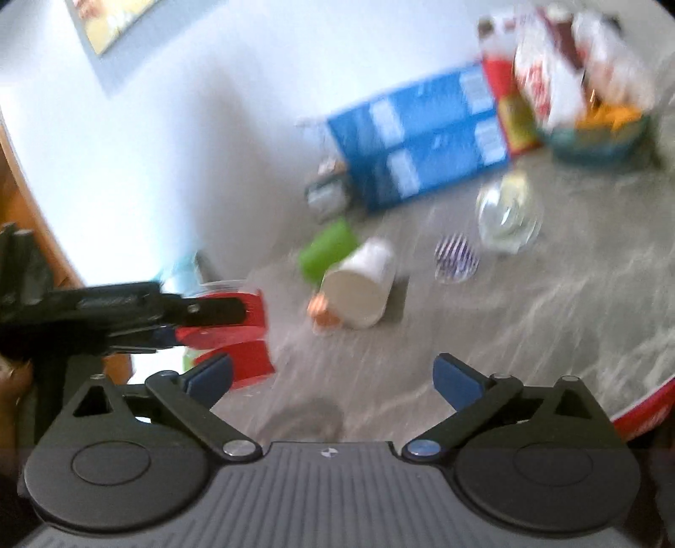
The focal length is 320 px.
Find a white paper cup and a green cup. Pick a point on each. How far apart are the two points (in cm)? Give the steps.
White paper cup: pixel (357, 286), depth ~ 30.7 cm
Green cup: pixel (336, 242), depth ~ 39.9 cm
Offset in the image plane ~ 5.8 cm
Depth offset = 39.9 - 30.7 = 9.2 cm
Distance = sqrt(offset in the image plane**2 + depth offset**2) = sqrt(5.8**2 + 9.2**2) = 10.9 cm
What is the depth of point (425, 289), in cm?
33.1
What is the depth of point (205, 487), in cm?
4.3
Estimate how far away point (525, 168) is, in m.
0.456
